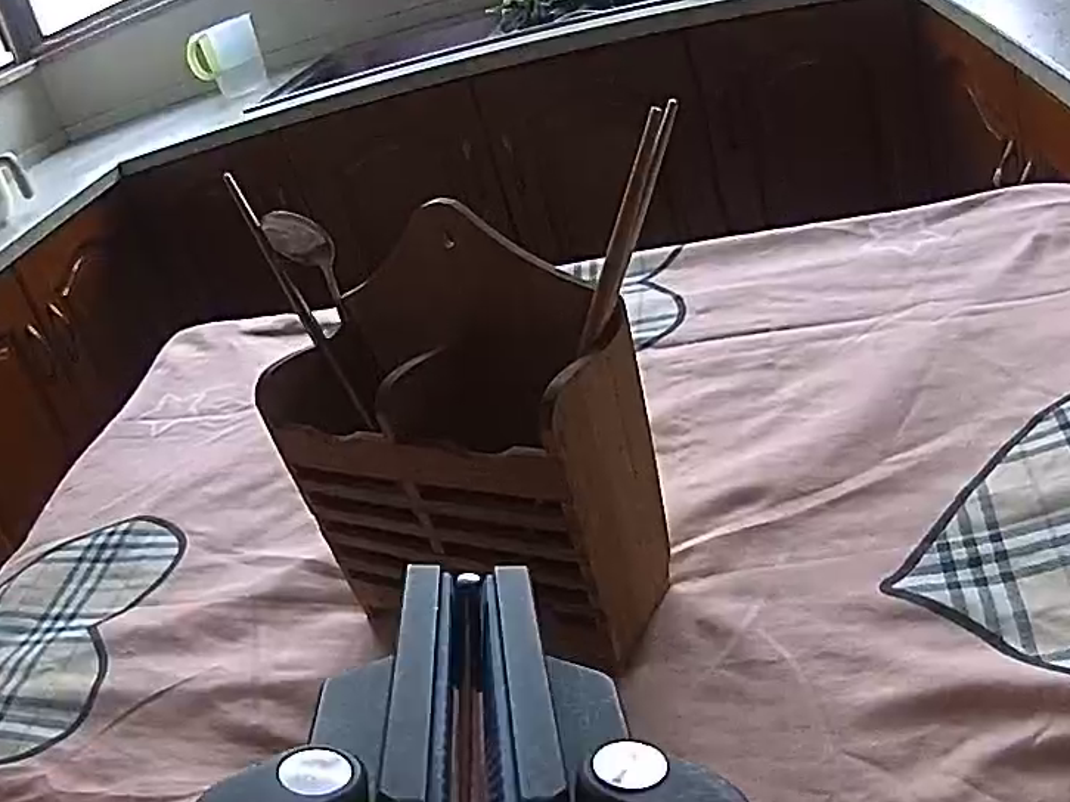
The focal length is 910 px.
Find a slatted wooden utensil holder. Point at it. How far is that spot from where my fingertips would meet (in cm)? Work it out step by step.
Where the fingertips would meet: at (462, 607), depth ≈ 12.9 cm
Slatted wooden utensil holder: at (489, 479), depth ≈ 33.4 cm
Forward = object depth - fingertip depth = 33.4 - 12.9 = 20.5 cm
Right of the fingertips ≈ 1.2 cm
Down from the fingertips ≈ 0.9 cm
Total distance = sqrt(forward^2 + right^2 + down^2) = sqrt(20.5^2 + 1.2^2 + 0.9^2) = 20.6 cm
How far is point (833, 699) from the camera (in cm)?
31.1
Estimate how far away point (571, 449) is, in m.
0.31
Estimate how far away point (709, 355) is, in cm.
54.5
